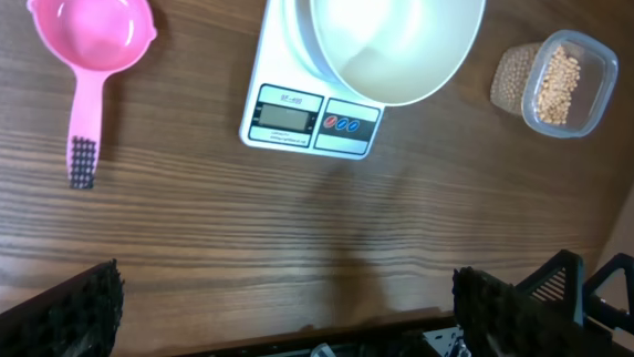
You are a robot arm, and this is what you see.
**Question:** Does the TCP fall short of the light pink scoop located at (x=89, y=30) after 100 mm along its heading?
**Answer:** yes

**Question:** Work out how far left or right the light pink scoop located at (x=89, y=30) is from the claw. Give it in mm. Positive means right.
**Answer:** -160

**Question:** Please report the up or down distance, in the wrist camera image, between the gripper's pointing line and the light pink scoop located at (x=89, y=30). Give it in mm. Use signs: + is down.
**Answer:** -40

